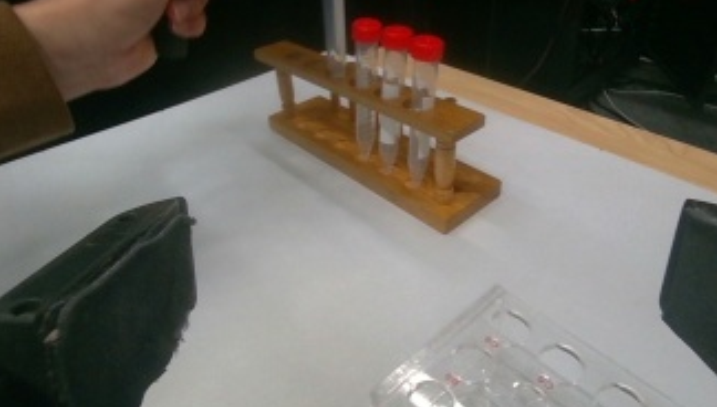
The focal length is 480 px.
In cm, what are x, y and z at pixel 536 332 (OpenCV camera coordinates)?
(7.3, 5.3, 19.6)

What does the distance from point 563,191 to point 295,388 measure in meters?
0.26

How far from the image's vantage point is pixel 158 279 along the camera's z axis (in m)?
0.08

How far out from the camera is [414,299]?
1.002 ft

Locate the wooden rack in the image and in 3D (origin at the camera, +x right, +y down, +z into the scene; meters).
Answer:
[386, 162], at (0.023, -0.033, 0.390)

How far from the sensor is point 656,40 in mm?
1742

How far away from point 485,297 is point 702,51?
1.63 meters

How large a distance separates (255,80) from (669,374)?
0.52m

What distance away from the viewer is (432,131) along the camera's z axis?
1.026 ft

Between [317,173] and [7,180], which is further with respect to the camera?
[7,180]

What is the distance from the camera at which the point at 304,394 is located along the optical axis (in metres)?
0.26

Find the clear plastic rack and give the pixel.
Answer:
(530, 390)

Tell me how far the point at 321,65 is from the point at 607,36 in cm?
163.8

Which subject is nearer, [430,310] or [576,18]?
[430,310]

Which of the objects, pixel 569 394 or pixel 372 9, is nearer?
pixel 569 394

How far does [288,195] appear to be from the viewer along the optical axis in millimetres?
405

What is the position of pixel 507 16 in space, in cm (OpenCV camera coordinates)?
(46.8, -58.6, 146.9)

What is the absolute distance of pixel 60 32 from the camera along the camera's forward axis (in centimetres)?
26.3

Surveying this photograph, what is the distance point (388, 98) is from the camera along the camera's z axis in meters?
0.35
